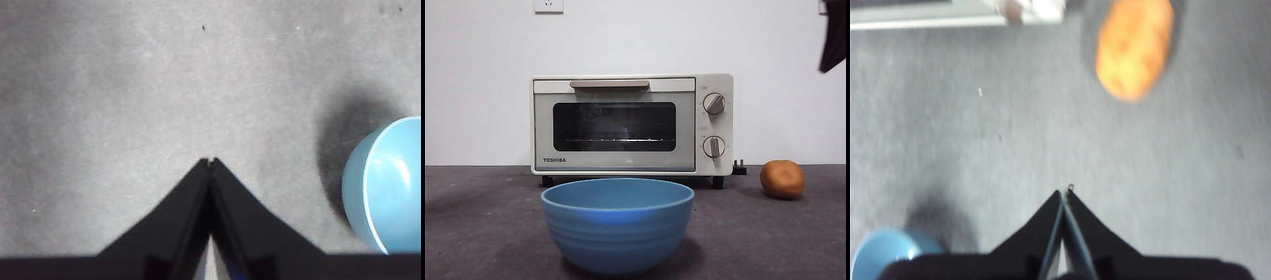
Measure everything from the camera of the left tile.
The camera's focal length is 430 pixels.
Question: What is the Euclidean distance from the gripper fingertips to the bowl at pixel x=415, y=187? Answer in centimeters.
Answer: ~30.9cm

